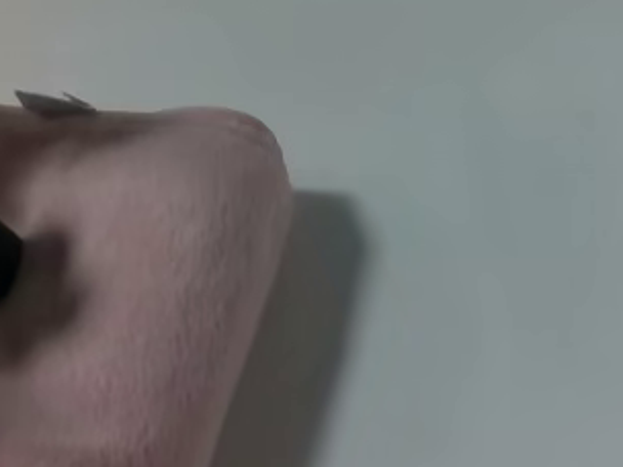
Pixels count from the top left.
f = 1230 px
The actual distance between the surface at (x=158, y=386) and the towel at (x=119, y=351) is close to 1.5 centimeters.
The towel at (x=119, y=351) is at a depth of 36.5 centimeters.
Seen from the camera, the surface at (x=546, y=146) lies at a depth of 45.0 centimeters.
The surface at (x=343, y=101) appears at a camera distance of 48.6 centimeters.
Measured point to point, the surface at (x=214, y=152) and the surface at (x=314, y=85) are 10.8 centimeters apart.
Of the surface at (x=158, y=386) and the surface at (x=314, y=85), the one nearer the lens is the surface at (x=158, y=386).
